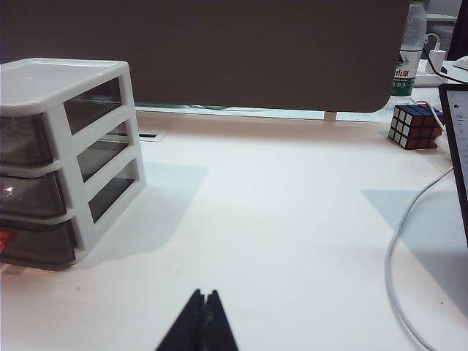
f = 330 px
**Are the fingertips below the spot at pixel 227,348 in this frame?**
No.

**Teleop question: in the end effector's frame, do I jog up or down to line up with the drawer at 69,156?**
Down.

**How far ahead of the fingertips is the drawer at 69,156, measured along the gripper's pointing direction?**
18.7 centimeters.

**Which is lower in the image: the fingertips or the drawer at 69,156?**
The fingertips.

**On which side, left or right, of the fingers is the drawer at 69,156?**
Left.

